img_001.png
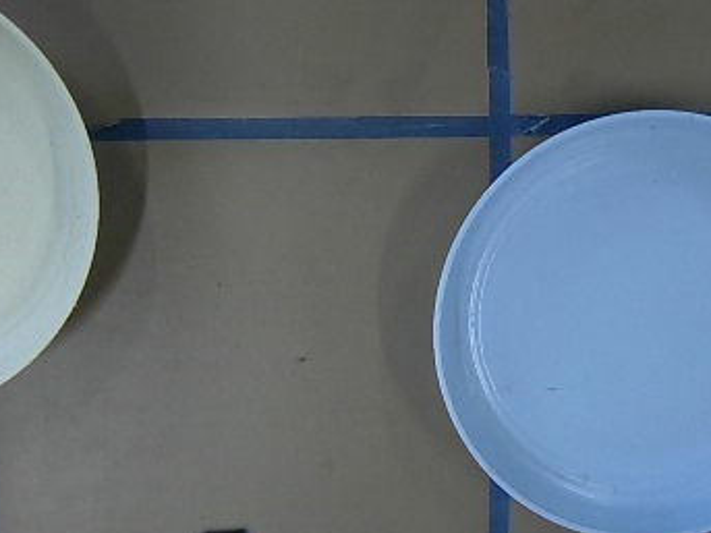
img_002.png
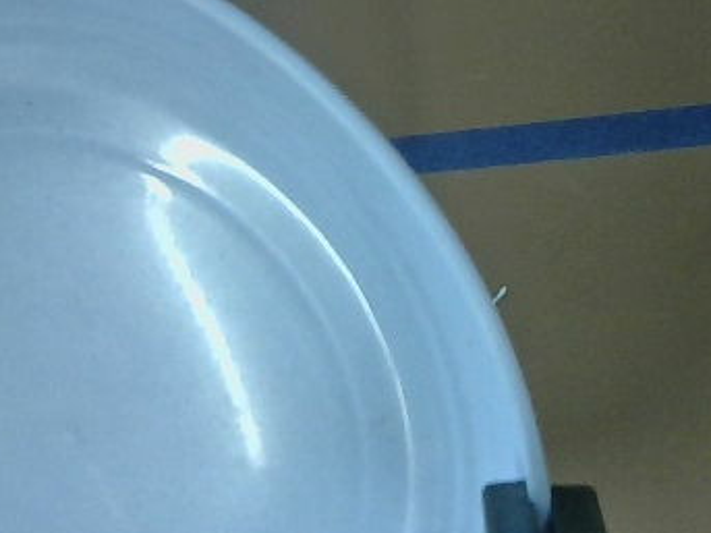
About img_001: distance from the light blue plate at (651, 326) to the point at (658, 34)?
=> 139 mm
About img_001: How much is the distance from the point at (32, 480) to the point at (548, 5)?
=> 335 mm
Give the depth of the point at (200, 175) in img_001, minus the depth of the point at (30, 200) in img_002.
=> 255 mm
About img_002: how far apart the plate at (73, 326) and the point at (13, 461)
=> 33 mm
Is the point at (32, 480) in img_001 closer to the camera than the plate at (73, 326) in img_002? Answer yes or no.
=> no
